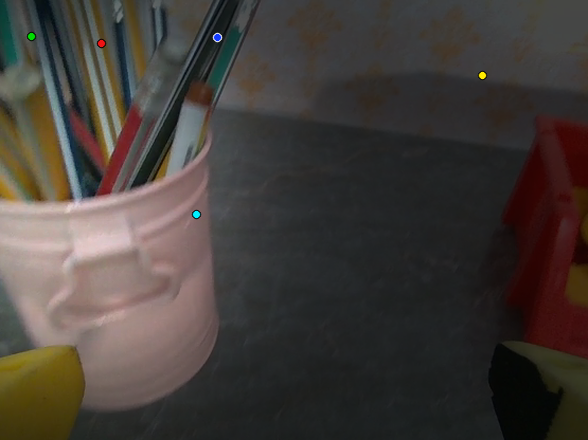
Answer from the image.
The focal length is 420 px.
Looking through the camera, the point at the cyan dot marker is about 16.6 centimetres away.
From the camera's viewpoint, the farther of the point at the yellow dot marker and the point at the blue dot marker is the point at the yellow dot marker.
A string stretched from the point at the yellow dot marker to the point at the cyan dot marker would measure 39.9 centimetres.
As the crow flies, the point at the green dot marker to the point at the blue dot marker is 7.3 centimetres.
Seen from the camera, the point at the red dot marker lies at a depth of 17.4 centimetres.
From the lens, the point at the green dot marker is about 15.5 centimetres away.
